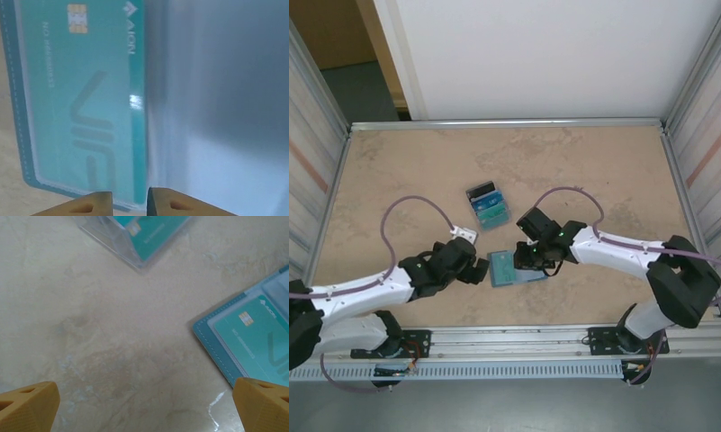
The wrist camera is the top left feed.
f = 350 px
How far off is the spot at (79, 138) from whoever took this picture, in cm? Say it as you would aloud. Fifteen centimetres
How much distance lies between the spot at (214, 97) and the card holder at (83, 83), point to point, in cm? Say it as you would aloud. Five centimetres
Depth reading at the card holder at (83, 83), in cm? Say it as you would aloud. Fourteen centimetres
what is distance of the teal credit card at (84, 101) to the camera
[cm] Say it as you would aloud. Fourteen centimetres
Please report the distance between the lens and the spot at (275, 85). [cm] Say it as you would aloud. Eleven centimetres
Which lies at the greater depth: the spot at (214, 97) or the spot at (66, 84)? The spot at (66, 84)
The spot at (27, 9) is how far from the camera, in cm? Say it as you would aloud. Fourteen centimetres
